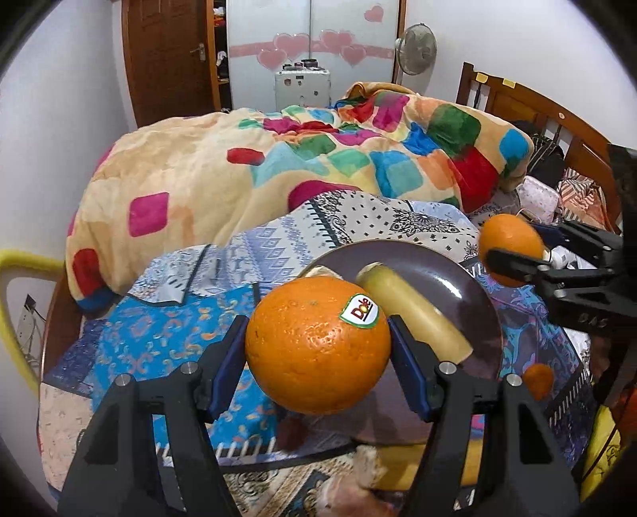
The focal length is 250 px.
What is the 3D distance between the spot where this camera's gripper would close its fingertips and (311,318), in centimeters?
4.2

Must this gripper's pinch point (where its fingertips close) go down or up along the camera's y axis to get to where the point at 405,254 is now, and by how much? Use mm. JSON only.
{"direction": "up", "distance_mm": 37}

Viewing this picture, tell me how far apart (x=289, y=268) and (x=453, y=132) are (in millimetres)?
567

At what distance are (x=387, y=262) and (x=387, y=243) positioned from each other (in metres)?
0.022

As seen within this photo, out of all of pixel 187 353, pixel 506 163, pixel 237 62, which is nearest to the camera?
pixel 187 353

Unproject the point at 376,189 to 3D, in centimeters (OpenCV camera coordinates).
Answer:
(10.9, -12.9, 44.7)

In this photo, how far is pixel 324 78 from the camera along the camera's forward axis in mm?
1244

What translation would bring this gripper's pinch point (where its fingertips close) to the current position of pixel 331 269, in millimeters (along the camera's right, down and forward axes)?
(12, -23, 99)

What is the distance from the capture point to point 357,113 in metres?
0.851

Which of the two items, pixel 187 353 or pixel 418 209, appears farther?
pixel 418 209

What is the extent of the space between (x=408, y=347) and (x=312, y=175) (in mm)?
343

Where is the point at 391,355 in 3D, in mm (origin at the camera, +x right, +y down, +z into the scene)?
(33, 45, 102)

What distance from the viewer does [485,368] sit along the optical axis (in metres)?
0.149

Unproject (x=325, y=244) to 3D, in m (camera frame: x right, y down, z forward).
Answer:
(0.008, -0.016, 0.328)

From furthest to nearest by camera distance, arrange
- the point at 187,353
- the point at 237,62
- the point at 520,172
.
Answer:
the point at 237,62 > the point at 520,172 > the point at 187,353

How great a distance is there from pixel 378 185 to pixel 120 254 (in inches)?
20.75

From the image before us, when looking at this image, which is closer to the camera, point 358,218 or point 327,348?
point 327,348

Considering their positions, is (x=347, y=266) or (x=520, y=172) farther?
(x=520, y=172)

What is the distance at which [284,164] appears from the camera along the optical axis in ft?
1.323

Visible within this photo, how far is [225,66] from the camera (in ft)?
4.227

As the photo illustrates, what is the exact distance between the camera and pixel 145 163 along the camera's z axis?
41.6cm

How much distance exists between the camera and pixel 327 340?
3.34 inches

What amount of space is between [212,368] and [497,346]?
21.0cm

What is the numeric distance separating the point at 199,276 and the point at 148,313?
118 millimetres

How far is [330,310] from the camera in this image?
92mm

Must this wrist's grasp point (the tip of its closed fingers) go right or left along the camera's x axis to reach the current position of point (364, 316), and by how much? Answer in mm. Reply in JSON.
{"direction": "right", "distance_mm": 18}

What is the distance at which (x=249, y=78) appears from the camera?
4.584ft
